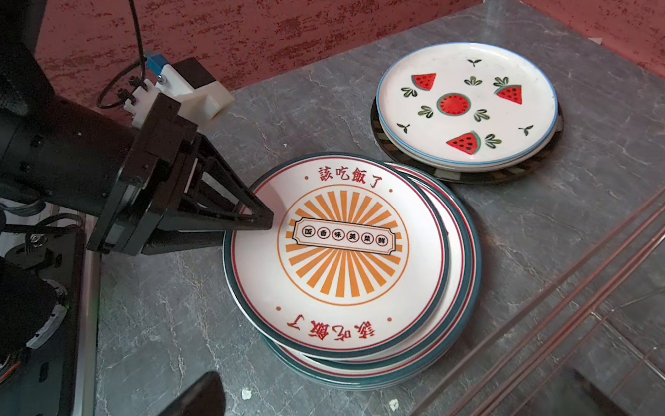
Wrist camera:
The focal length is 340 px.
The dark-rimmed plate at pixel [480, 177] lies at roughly 0.32 m from the camera.
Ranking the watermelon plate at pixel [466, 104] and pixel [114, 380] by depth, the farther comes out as the watermelon plate at pixel [466, 104].
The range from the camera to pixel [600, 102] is 0.38 m.
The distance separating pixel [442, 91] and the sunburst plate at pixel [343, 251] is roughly 0.24 m.
